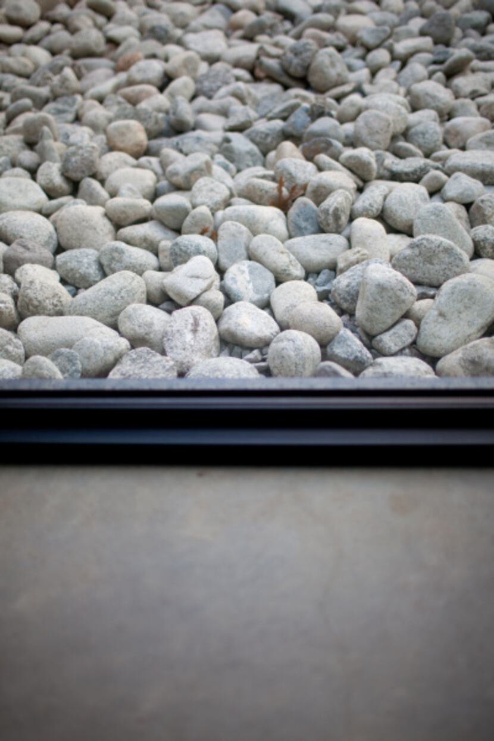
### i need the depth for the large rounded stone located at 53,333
The camera is 987 millimeters from the large rounded stone located at 53,333.

